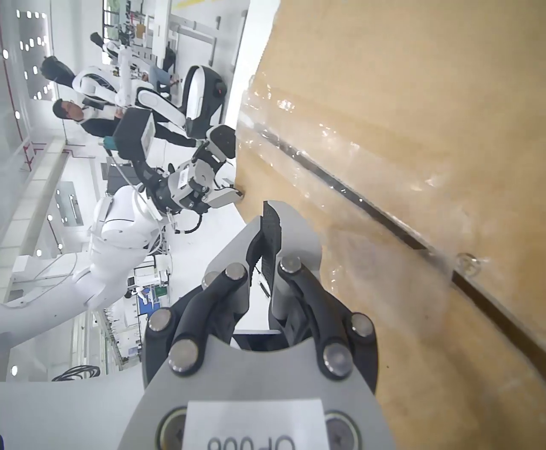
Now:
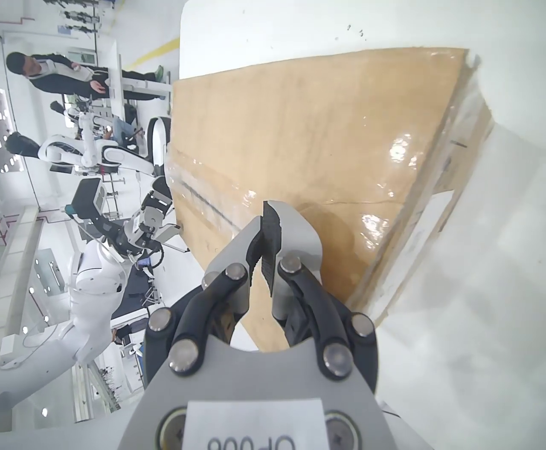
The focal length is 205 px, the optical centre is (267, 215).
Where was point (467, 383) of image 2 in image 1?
out of view
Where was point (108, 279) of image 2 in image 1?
[139, 234]
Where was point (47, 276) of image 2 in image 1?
[65, 207]
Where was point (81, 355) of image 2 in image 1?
[93, 303]
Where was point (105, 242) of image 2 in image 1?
[143, 192]
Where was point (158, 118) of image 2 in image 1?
[199, 67]
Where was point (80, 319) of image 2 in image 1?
[98, 267]
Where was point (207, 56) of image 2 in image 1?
out of view
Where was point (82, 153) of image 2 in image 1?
[116, 90]
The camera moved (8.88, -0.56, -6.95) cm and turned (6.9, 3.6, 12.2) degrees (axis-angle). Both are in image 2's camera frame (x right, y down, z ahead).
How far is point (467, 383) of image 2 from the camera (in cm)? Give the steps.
Match in image 1: out of view, so can't triangulate
Depth: about 18.7 cm
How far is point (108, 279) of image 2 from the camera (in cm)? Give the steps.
Match in image 1: (139, 234)
Lens distortion: too large to triangulate
Depth: about 38.8 cm
